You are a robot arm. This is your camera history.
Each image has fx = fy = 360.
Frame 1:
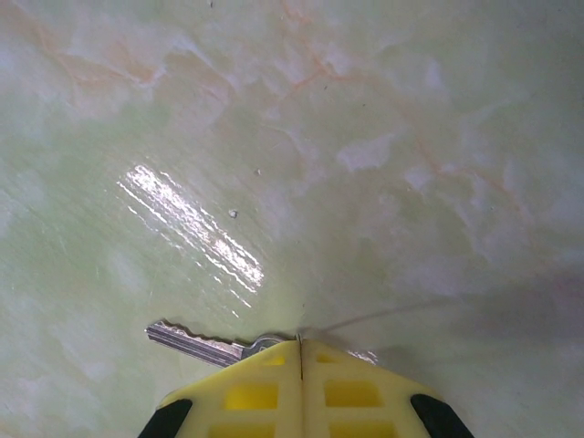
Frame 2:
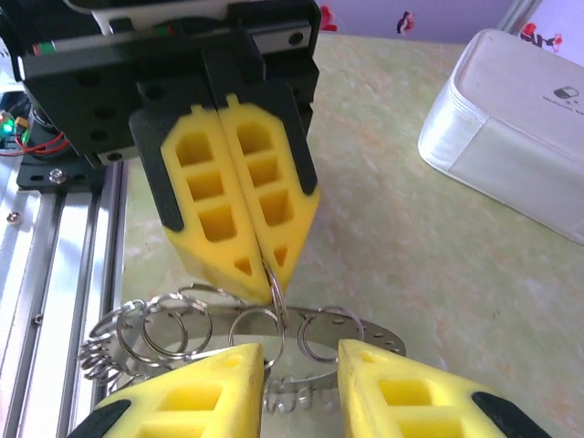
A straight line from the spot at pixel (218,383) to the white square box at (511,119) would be 417 millimeters long.
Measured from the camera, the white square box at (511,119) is 376 millimeters away.
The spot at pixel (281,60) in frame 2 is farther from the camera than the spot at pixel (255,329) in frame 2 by 23 millimeters.
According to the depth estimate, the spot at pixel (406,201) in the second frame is 403 millimeters from the camera.
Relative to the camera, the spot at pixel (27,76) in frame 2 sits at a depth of 100 millimeters.
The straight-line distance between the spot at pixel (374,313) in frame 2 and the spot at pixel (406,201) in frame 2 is 147 millimeters.
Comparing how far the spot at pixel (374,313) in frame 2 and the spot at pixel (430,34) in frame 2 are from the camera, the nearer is the spot at pixel (374,313) in frame 2.
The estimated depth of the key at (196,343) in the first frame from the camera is 110 millimeters.
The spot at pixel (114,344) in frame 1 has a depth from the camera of 115 millimeters.
